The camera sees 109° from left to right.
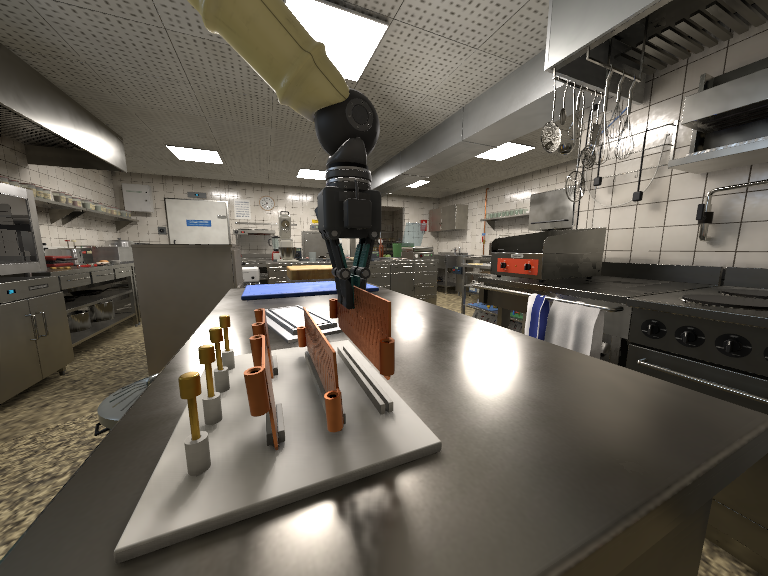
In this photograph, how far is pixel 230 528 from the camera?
0.621ft

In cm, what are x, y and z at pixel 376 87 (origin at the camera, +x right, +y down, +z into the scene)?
(-6.3, -167.5, 228.5)

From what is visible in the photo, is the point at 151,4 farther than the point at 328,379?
Yes

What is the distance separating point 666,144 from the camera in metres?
1.60

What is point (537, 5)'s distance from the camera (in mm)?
1514

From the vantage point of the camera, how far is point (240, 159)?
4127mm

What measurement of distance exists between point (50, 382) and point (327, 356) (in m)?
3.35

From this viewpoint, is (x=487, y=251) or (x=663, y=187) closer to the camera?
(x=663, y=187)

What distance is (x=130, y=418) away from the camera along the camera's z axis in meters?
0.31

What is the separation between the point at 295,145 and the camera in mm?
3569

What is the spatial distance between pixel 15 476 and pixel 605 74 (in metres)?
3.70

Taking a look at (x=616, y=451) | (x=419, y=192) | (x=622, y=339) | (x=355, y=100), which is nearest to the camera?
(x=616, y=451)

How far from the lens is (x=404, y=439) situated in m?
0.26

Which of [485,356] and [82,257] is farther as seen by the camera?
[82,257]

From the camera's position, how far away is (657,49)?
1471mm

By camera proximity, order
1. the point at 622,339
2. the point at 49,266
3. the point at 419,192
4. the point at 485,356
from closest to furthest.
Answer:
the point at 485,356 → the point at 622,339 → the point at 49,266 → the point at 419,192

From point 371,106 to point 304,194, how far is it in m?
6.18

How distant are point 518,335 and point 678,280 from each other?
1.76 metres

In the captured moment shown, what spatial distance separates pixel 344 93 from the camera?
0.33 metres

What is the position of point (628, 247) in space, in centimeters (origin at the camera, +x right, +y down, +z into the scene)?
(165.7, -27.4, 185.3)

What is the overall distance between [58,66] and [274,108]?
1481mm

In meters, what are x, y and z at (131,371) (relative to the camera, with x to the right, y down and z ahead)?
(-2.226, 0.736, 2.411)

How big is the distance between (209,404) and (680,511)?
1.428ft
